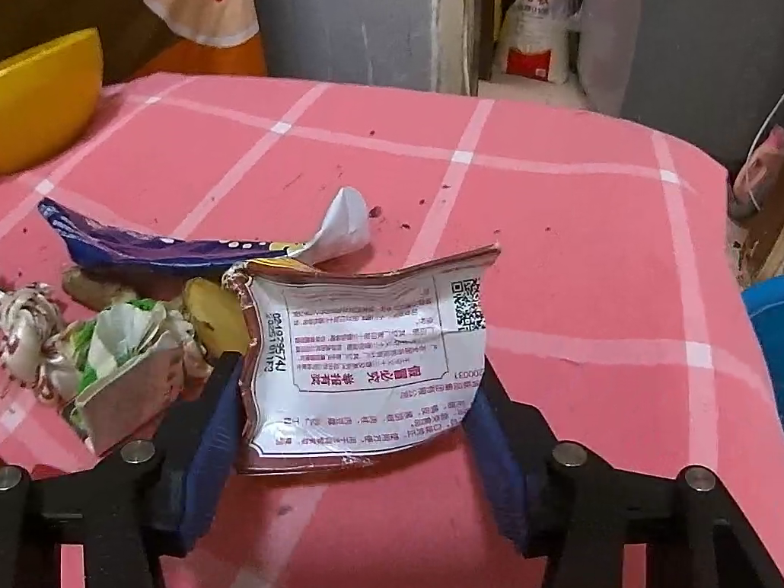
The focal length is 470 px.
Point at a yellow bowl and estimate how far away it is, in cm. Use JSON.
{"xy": [15, 115], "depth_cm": 21.7}
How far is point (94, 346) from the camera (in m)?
0.12
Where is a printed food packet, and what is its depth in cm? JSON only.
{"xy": [358, 369], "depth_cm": 10.5}
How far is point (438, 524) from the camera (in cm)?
9.9
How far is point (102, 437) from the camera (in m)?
0.11
